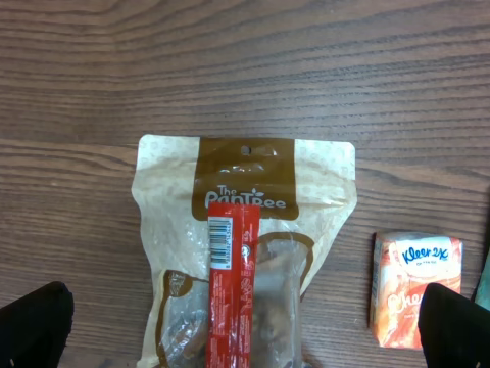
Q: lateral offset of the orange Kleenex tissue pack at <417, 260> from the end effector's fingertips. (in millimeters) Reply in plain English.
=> Probably 116 mm to the right.
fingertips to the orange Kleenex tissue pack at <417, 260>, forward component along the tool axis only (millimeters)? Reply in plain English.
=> About 103 mm.
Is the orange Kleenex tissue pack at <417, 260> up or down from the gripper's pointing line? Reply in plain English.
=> It's down.
